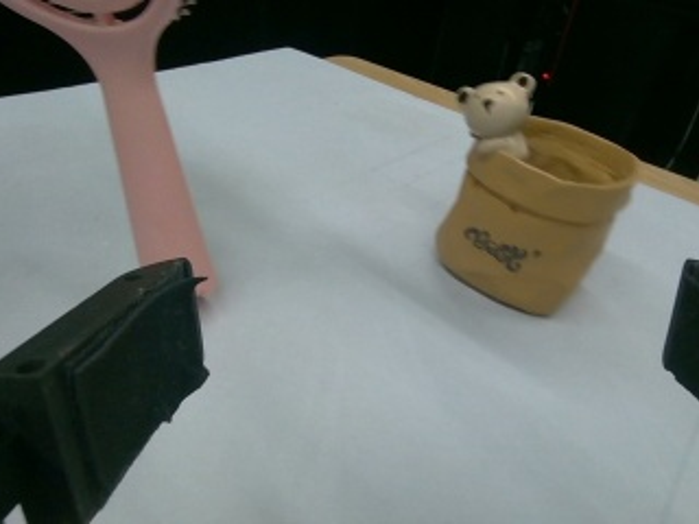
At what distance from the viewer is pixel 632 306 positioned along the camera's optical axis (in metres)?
0.241

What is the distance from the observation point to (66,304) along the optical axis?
227 mm

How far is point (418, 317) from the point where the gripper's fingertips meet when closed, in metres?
0.121

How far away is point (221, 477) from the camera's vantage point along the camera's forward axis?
0.166 m

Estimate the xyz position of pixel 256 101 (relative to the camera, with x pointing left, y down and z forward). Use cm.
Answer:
(8.2, -14.4, 43.5)

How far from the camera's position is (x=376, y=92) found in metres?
0.473

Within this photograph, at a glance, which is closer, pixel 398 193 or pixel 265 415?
pixel 265 415

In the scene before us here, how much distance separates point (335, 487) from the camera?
0.164 m

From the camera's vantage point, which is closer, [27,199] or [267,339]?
[267,339]

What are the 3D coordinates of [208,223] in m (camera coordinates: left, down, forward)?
(0.080, -0.022, 0.282)

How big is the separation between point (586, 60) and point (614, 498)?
174.6 centimetres

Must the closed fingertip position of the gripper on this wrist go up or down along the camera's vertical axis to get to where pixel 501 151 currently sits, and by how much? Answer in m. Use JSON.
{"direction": "up", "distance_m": 0.055}

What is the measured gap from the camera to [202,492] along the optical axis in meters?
0.162

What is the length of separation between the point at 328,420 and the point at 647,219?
26.6cm

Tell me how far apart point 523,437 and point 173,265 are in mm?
152

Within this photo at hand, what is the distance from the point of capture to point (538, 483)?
0.543 ft

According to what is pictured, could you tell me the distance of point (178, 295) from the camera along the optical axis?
0.082 m

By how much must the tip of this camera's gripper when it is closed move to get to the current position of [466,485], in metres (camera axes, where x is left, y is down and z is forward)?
(-0.022, 0.073, 0.054)

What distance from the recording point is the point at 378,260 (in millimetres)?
263

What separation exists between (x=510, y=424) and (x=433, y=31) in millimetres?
1397

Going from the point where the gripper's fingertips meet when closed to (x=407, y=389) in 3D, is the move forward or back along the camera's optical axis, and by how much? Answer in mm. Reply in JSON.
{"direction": "forward", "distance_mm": 85}

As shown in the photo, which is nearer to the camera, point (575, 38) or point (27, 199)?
point (27, 199)

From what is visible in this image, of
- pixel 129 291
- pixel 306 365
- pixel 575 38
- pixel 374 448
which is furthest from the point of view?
pixel 575 38

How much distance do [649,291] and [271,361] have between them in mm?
207

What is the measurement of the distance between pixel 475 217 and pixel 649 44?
1558 millimetres

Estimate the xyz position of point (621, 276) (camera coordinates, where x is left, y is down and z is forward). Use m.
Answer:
(-0.158, 0.008, 0.261)

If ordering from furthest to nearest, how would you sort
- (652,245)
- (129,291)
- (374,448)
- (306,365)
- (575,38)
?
(575,38)
(652,245)
(306,365)
(374,448)
(129,291)
